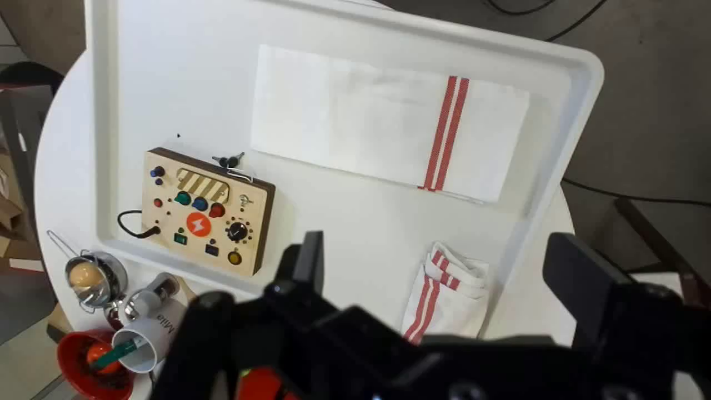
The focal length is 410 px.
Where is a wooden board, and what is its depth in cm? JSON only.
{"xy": [214, 228], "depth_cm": 60.2}
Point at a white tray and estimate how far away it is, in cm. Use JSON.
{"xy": [333, 222], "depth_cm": 59.2}
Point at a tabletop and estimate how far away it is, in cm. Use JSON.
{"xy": [66, 134], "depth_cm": 65.1}
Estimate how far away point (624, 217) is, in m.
1.211
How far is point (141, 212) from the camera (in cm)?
66.6
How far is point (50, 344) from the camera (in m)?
0.936
